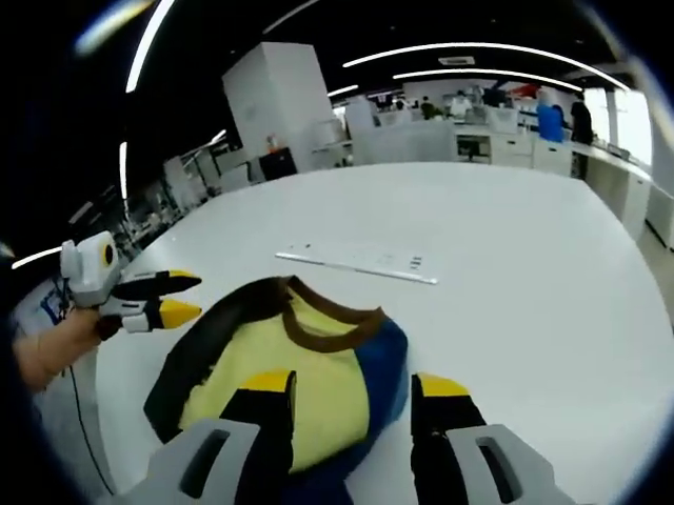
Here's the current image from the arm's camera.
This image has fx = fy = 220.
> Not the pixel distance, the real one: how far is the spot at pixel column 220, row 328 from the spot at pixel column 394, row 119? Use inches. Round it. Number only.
88
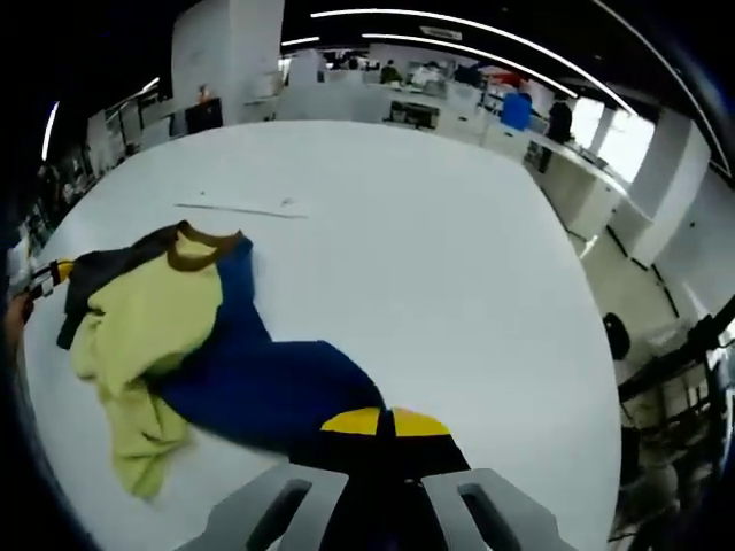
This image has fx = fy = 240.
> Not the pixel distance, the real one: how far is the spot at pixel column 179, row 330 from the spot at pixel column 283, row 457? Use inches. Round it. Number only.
6
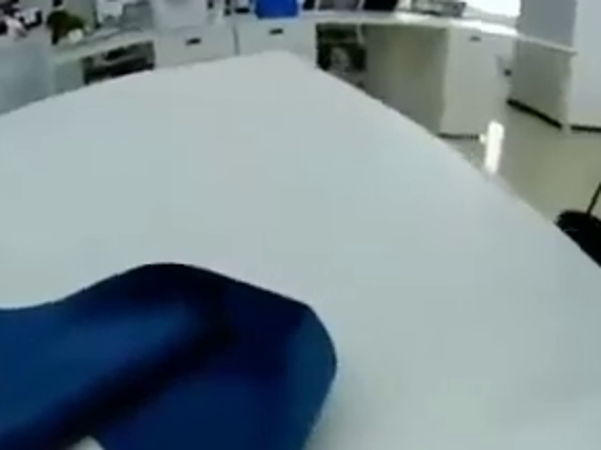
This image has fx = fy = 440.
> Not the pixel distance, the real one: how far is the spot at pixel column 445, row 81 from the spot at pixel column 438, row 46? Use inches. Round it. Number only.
9
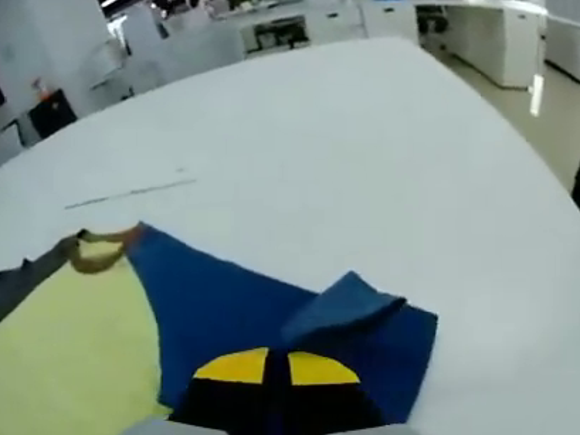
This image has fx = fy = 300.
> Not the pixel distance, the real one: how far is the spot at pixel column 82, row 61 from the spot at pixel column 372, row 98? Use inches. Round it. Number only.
114
